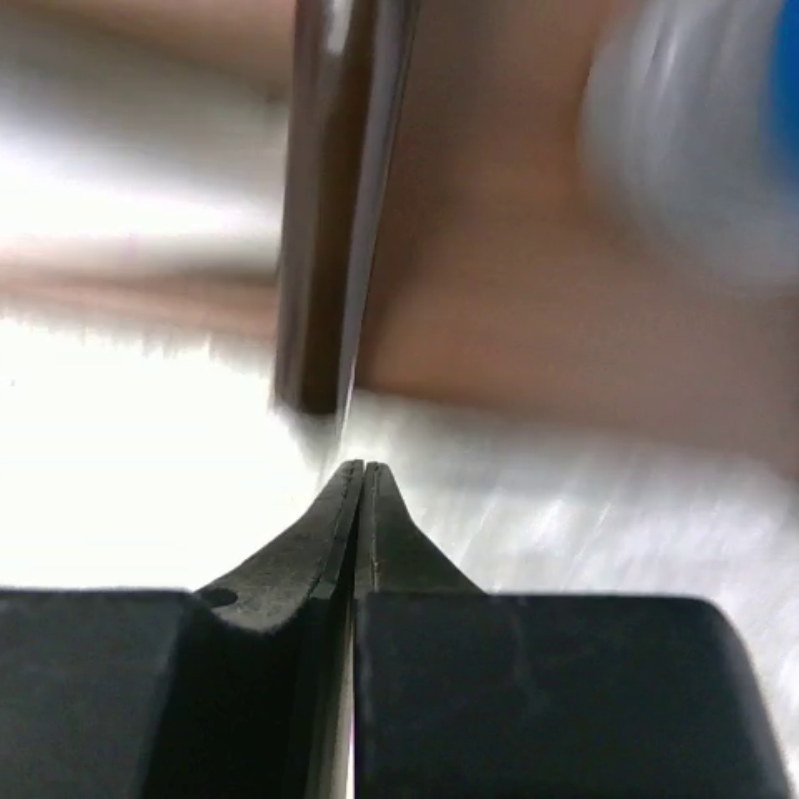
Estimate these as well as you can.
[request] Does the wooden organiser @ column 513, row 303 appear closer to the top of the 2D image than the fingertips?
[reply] Yes.
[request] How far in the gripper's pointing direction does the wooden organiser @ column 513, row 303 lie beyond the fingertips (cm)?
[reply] Along the gripper's pointing direction, the wooden organiser @ column 513, row 303 lies ahead of the fingertips by 4.3 centimeters.
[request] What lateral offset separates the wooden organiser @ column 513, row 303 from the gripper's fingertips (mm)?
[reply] In the left-right direction, the wooden organiser @ column 513, row 303 is displaced from the claw by 37 millimeters to the right.
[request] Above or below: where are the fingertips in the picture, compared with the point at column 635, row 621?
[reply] The fingertips appear above the point at column 635, row 621 in the picture.
